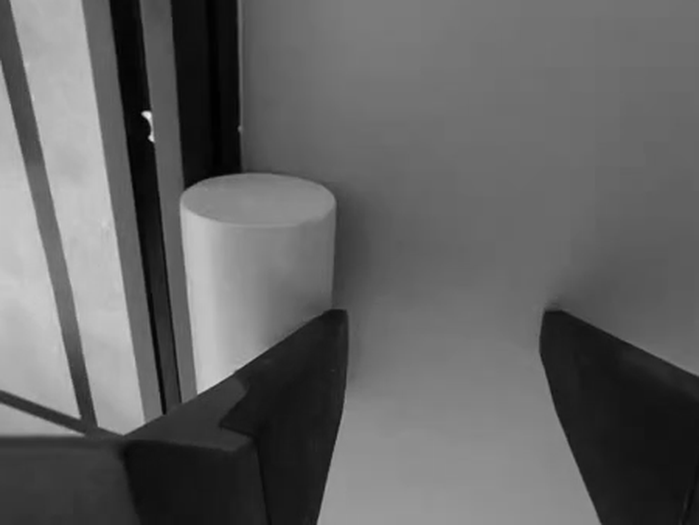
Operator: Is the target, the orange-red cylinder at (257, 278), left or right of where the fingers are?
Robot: left
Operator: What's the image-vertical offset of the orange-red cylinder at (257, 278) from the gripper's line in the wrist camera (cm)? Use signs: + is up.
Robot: +1.9
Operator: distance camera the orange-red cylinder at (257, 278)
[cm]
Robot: 9.4
